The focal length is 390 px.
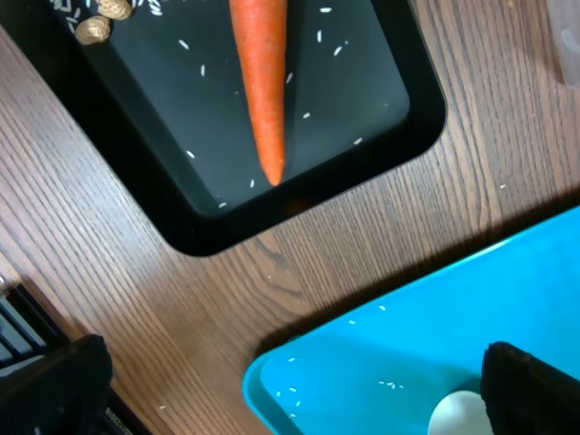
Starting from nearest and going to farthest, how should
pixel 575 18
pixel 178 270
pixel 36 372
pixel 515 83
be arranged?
pixel 36 372 < pixel 575 18 < pixel 515 83 < pixel 178 270

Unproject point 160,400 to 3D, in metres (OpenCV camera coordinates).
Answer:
(-0.122, 0.172, 0.368)

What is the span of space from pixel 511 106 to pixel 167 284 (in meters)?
0.279

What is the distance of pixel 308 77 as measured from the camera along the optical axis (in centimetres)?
24.2

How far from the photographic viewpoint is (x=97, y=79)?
9.55 inches

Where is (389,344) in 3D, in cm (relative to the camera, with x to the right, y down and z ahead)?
(8.5, 10.8, 33.1)

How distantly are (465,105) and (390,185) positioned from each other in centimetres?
7.0

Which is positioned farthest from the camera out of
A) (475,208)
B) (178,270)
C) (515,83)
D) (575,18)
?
(178,270)

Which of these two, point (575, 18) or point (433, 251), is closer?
point (575, 18)

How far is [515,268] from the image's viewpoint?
0.298 metres

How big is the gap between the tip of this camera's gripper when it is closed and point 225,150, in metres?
0.191

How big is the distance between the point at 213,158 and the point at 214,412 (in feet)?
0.827

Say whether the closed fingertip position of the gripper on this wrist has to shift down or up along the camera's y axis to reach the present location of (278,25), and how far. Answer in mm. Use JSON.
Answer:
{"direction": "up", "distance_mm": 136}

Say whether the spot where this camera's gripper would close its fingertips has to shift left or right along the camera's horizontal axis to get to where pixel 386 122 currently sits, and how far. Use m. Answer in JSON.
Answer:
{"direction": "right", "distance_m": 0.062}

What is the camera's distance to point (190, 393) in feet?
1.196

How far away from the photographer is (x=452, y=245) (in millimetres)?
295

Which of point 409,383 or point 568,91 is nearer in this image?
point 568,91

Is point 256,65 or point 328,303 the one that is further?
point 328,303

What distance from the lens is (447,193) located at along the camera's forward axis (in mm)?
277

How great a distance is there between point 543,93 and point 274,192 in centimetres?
18.6

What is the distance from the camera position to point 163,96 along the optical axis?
9.80 inches

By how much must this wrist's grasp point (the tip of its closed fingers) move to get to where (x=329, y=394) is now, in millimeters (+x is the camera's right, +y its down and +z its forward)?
(35, 127, 260)

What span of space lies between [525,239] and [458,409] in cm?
16.7

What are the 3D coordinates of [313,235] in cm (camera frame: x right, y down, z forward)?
(1.8, 1.3, 29.3)

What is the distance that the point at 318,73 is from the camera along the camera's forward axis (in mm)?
241

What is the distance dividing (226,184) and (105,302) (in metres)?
0.149

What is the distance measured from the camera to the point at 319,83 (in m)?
0.244
